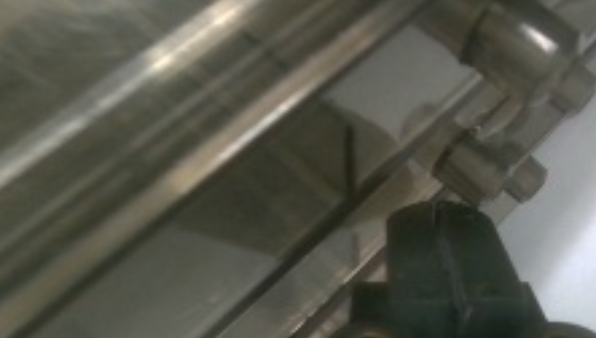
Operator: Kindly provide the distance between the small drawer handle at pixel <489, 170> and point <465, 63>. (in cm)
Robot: approx 1.8 cm
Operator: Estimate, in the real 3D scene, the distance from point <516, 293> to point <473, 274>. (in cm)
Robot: The distance is about 0.6 cm.
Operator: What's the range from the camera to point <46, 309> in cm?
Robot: The camera is 3.6 cm from point <46, 309>.
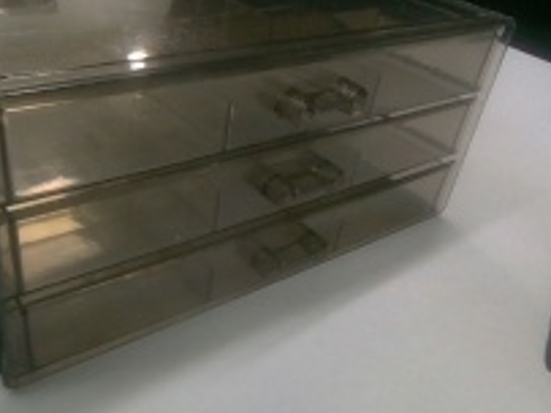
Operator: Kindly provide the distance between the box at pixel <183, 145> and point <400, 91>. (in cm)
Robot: approx 10.2 cm
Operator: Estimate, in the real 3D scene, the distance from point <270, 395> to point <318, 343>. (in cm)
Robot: The distance is about 3.4 cm.
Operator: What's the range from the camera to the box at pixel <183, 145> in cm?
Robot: The camera is 18.3 cm from the box at pixel <183, 145>.
